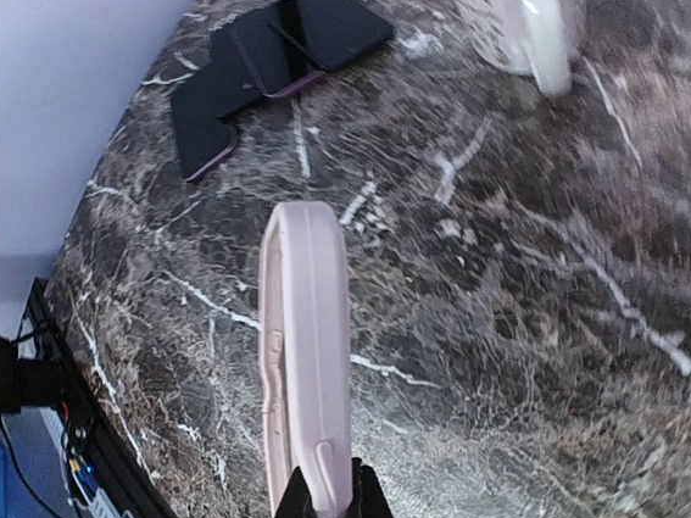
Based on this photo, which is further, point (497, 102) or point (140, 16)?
point (140, 16)

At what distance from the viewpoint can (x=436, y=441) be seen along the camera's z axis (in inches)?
9.07

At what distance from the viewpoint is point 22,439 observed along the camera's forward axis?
0.48 meters

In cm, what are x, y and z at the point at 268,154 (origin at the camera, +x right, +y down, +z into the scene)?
(-6.6, -9.1, 34.9)

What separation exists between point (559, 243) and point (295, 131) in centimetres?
22.6

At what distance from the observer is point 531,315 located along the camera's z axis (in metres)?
0.23

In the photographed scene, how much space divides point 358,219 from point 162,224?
223 mm

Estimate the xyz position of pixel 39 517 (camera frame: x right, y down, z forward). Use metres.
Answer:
(-0.464, 0.391, 0.429)

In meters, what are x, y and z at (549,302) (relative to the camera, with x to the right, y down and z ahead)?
(0.118, 0.025, 0.222)

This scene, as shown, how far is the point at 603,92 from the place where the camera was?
22.8 cm

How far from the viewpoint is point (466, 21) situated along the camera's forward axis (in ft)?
0.79

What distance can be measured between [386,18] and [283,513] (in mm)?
368

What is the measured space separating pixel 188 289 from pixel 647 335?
355 mm

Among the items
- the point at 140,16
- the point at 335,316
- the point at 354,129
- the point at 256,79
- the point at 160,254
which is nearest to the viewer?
the point at 335,316

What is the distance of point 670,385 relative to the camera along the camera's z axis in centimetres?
17.6

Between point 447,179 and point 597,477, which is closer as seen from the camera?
point 597,477

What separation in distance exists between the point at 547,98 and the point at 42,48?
1.948ft

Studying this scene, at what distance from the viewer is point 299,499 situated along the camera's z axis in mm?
74

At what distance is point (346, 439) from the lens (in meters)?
0.08

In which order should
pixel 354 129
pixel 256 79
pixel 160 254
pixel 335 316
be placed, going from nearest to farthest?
pixel 335 316 → pixel 354 129 → pixel 256 79 → pixel 160 254

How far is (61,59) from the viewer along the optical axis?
0.44 m

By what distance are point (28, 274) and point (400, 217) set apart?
592mm

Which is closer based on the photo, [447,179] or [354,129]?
[447,179]
